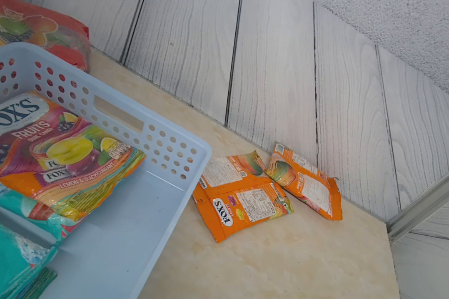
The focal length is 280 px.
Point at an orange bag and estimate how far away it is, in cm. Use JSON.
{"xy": [238, 198], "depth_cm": 43.0}
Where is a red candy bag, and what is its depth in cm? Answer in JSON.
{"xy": [2, 20], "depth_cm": 37.6}
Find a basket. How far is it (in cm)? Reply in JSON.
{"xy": [105, 259], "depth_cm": 29.4}
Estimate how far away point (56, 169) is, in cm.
28.4
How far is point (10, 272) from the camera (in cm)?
22.0
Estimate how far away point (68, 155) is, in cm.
29.8
